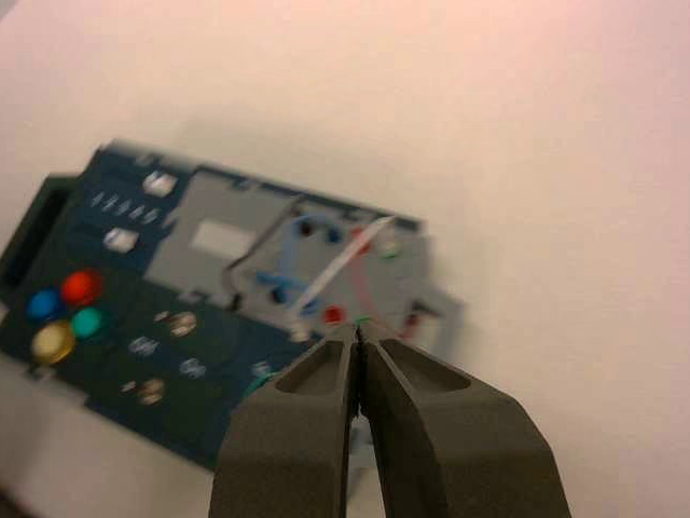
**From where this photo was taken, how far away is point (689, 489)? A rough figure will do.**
about 34 cm

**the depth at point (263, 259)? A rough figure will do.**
about 36 cm

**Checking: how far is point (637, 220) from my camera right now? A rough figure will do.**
about 40 cm

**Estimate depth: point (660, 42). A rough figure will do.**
about 46 cm

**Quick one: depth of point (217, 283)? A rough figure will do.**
about 36 cm

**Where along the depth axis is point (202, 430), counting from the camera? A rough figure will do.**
about 32 cm

